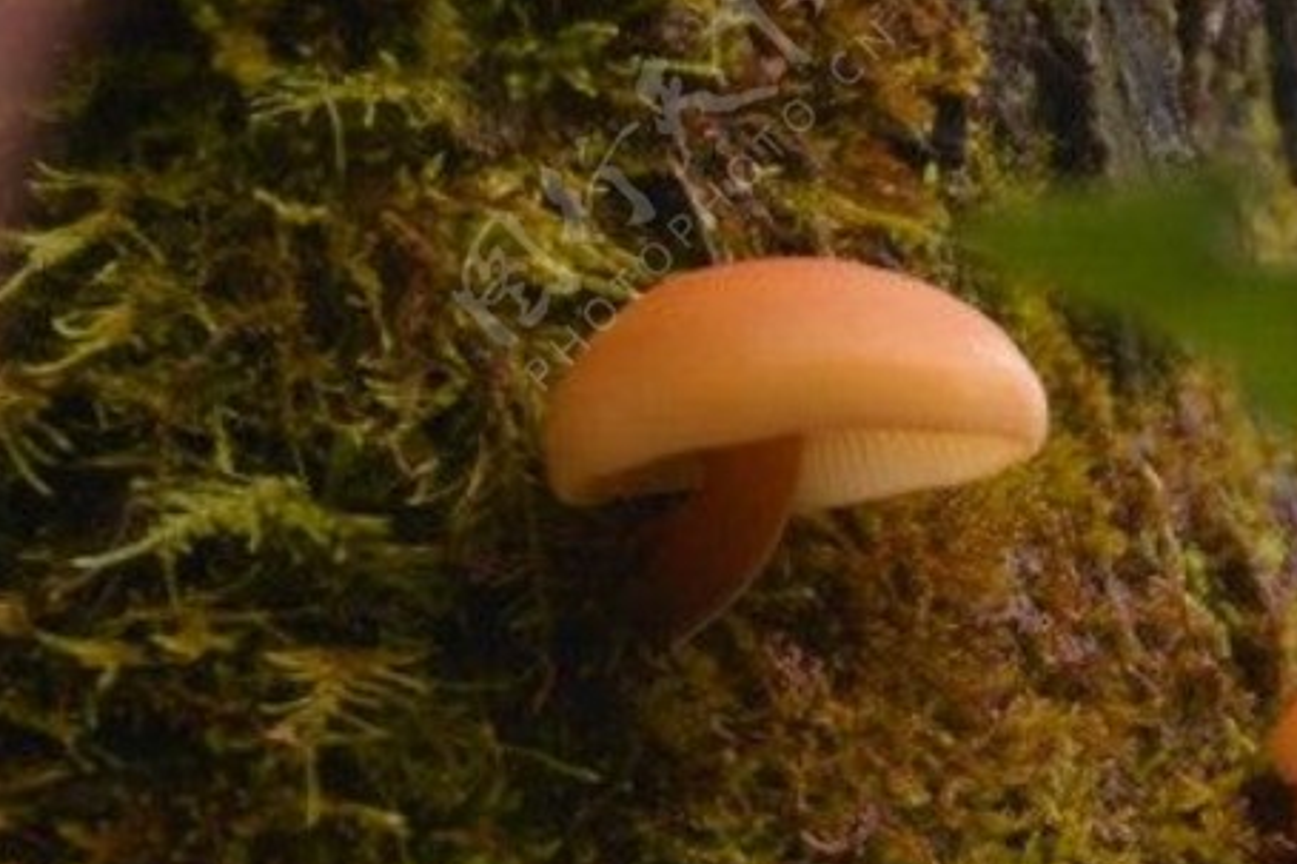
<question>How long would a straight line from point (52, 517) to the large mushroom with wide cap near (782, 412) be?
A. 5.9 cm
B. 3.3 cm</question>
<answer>A</answer>
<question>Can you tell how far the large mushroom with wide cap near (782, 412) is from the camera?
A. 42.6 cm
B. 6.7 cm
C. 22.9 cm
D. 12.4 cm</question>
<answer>A</answer>
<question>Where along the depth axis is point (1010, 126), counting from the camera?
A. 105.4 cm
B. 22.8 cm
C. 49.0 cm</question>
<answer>C</answer>
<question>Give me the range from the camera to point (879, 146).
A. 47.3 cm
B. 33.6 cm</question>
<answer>A</answer>
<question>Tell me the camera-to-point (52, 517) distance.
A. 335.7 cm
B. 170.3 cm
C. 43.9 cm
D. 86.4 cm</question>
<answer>C</answer>
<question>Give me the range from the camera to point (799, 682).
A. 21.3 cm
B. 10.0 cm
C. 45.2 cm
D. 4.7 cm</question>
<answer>C</answer>
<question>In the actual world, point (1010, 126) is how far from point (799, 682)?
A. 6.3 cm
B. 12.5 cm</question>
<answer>A</answer>
